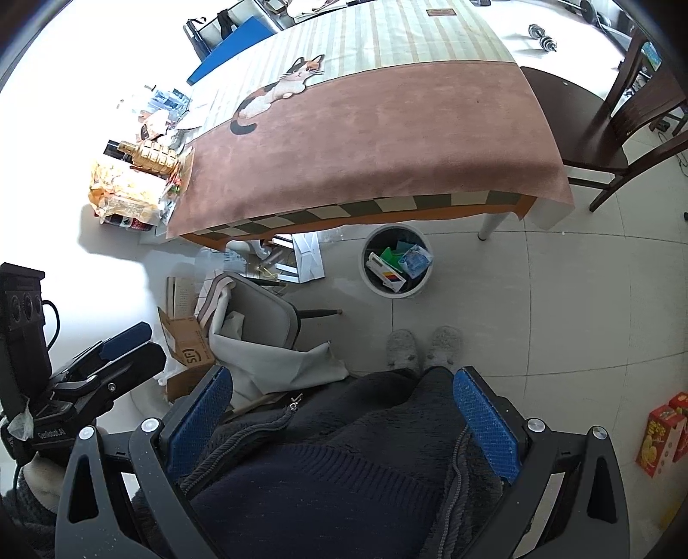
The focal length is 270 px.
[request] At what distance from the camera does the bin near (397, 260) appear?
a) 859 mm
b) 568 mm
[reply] a)
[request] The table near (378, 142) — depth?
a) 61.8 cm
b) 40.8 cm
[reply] b)
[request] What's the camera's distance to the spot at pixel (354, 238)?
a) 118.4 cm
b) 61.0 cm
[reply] a)
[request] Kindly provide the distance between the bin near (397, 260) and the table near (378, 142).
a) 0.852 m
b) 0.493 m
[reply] b)
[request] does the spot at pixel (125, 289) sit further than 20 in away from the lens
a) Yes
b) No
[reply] a)
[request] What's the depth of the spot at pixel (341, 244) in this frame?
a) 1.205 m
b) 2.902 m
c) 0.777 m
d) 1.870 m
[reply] a)
